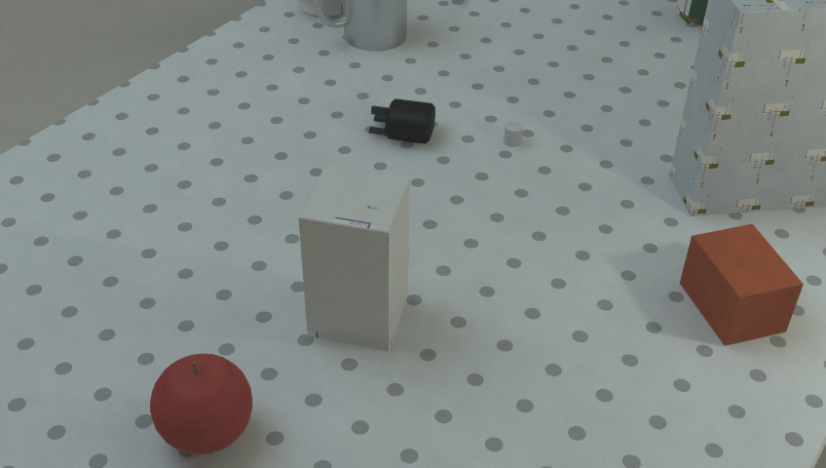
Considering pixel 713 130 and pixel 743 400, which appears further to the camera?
pixel 713 130

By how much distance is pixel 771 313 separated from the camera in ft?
2.683

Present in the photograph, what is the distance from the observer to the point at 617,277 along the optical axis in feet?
2.915

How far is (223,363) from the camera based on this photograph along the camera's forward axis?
726 millimetres

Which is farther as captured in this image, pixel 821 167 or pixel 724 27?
pixel 821 167

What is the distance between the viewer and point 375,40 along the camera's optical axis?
116.0 centimetres

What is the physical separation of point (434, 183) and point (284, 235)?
6.21 inches

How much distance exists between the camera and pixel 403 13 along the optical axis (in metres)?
1.160

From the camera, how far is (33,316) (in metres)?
0.843

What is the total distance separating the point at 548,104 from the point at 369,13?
226 millimetres

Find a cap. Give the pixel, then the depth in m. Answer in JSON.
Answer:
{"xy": [513, 134], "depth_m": 1.021}

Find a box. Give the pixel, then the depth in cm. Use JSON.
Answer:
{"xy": [356, 256], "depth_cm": 75.9}

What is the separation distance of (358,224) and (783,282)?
0.340 meters

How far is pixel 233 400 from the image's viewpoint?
0.710 meters

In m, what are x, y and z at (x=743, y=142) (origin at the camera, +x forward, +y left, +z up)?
(0.902, -0.292, 0.080)

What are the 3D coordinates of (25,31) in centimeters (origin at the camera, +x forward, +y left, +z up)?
(297.8, 112.7, 58.9)

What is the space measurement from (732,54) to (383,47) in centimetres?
44.6

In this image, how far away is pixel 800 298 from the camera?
2.859ft

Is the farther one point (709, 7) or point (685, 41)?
point (685, 41)
